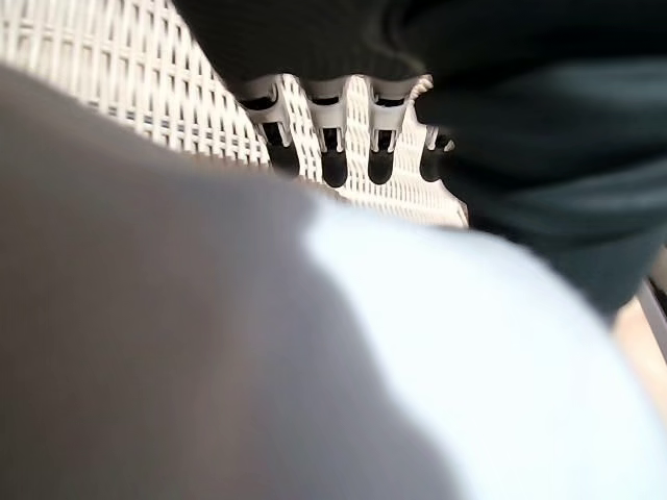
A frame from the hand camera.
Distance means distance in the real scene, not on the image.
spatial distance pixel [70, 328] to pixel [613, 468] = 119 mm.
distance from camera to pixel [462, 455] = 62 mm.
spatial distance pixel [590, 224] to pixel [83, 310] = 105 mm.
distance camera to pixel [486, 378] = 69 mm.
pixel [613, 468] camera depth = 68 mm.
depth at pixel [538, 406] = 68 mm.
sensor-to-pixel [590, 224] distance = 61 mm.
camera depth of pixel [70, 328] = 69 mm.
